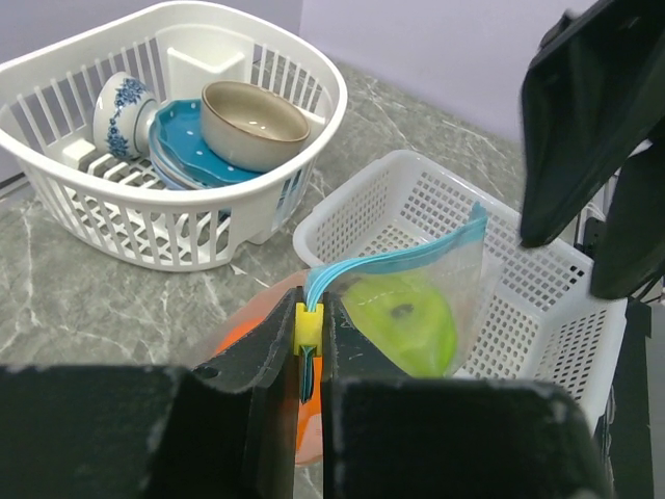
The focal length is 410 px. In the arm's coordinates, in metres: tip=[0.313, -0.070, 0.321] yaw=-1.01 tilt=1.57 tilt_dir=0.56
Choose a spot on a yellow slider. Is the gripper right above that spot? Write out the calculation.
Yellow slider: at (309, 329)
Going straight down, the gripper lands at: (272, 472)
Offset right in the image ≈ -0.003 m
Offset up in the image ≈ -0.022 m, after correcting for the viewing angle (in raw pixels, the point is above the landing spot)
Image right, in the arm's axes = (cos(yaw), sin(yaw)) = (cos(-1.01), sin(-1.01)) = (0.532, -0.847)
Image up, in the arm's axes = (-sin(yaw), cos(yaw)) = (0.847, 0.532)
Move = offset right × image right + offset up × image up = -0.003 × (0.532, -0.847) + (-0.022) × (0.847, 0.532) = (-0.020, -0.009) m
Goal = tip + move = (0.313, -0.070) + (-0.020, -0.009) = (0.293, -0.079) m
Length of the move = √((-0.020)² + (-0.009)²) = 0.022 m
Lined up (within 0.02 m)? 0.022 ≥ 0.02, so no
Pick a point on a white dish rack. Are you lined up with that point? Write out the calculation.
White dish rack: at (125, 224)
Going straight down, the gripper lands at: (272, 472)
Offset right in the image ≈ -0.172 m
Offset up in the image ≈ 0.196 m
Image right, in the arm's axes = (cos(yaw), sin(yaw)) = (cos(-1.01), sin(-1.01)) = (0.532, -0.847)
Image up, in the arm's axes = (-sin(yaw), cos(yaw)) = (0.847, 0.532)
Move = offset right × image right + offset up × image up = -0.172 × (0.532, -0.847) + 0.196 × (0.847, 0.532) = (0.075, 0.250) m
Goal = tip + move = (0.313, -0.070) + (0.075, 0.250) = (0.388, 0.180) m
Length of the move = √(0.075² + 0.250²) = 0.261 m
Lined up (within 0.02 m)? 0.261 ≥ 0.02, so no
